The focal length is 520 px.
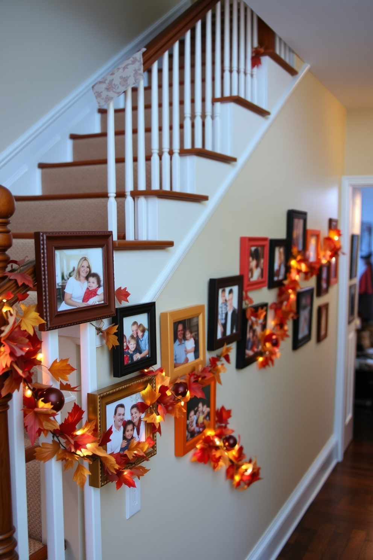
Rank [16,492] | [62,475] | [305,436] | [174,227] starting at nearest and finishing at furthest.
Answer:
[16,492] → [62,475] → [174,227] → [305,436]

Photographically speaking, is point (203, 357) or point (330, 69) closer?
point (203, 357)

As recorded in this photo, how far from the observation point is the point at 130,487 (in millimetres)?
1749

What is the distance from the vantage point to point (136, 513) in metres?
1.81

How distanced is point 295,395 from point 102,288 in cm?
238

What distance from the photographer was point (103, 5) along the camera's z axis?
311 cm

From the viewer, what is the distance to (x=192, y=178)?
2.10m

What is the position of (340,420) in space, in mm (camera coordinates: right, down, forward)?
(1360, 1234, 4617)

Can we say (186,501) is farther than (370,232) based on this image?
No

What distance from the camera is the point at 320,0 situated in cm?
212

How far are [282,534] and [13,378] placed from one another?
2.71 meters

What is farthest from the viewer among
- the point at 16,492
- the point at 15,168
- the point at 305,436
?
the point at 305,436

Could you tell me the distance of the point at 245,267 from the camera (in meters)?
2.61

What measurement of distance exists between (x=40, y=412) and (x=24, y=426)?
0.19 ft

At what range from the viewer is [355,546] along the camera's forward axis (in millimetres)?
3270

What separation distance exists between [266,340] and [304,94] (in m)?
1.61

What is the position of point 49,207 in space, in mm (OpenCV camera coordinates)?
(-611, -324, 2342)

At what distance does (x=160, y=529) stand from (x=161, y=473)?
0.21 metres

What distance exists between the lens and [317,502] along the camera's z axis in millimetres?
3850

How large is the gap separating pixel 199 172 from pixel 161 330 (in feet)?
2.22

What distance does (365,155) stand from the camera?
4.32m

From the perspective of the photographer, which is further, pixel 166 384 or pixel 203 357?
pixel 203 357

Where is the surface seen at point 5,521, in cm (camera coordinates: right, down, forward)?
(-42, 56, 122)
